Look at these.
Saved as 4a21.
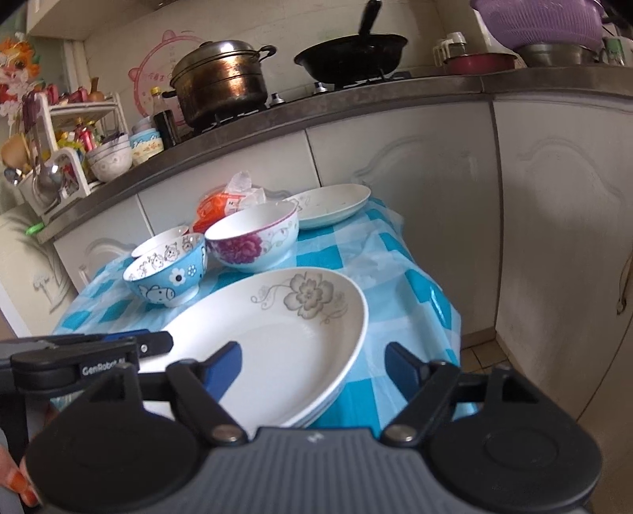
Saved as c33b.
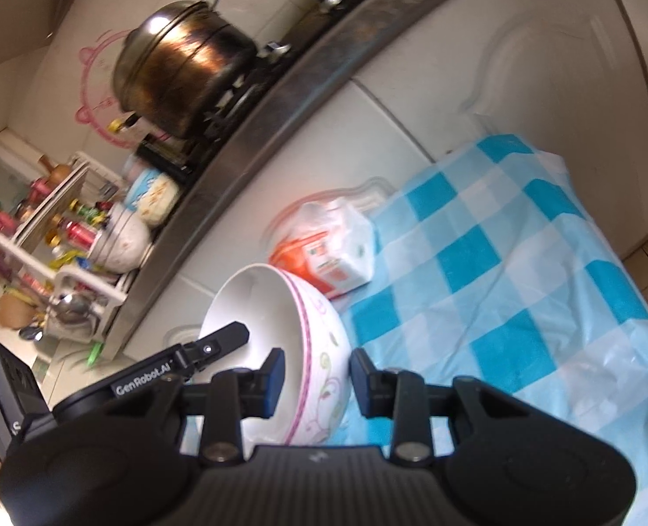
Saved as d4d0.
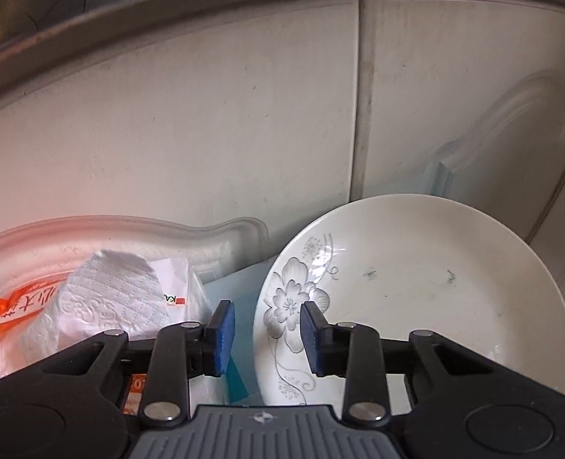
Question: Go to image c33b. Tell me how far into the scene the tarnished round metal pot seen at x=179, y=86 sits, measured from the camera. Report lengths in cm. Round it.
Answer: 45cm

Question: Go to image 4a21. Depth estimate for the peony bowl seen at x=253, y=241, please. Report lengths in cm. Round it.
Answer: 33cm

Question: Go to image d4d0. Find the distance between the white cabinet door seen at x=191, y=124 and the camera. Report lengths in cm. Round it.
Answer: 11cm

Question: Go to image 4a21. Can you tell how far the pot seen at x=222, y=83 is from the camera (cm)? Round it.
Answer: 60cm

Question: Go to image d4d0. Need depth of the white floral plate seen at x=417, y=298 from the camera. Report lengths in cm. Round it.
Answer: 19cm

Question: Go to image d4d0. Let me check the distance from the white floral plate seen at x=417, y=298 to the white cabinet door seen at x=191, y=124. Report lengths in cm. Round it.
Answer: 15cm

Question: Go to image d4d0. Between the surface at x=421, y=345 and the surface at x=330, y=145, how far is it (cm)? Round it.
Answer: 9cm

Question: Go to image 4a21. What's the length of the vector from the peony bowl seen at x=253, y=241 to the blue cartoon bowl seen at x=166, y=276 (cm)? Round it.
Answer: 11cm

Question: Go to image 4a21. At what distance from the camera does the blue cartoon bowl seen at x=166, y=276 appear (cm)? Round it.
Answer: 30cm

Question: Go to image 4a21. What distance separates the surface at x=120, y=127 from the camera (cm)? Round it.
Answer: 82cm

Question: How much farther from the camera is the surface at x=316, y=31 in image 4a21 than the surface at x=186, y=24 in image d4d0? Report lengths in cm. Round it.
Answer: 71cm

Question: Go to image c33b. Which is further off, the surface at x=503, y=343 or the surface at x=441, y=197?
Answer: the surface at x=441, y=197

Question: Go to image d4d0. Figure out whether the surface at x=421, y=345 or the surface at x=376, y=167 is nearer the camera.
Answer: the surface at x=421, y=345

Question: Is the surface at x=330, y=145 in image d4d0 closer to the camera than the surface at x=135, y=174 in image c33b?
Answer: yes

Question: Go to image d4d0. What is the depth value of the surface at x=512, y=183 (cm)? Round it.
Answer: 27cm

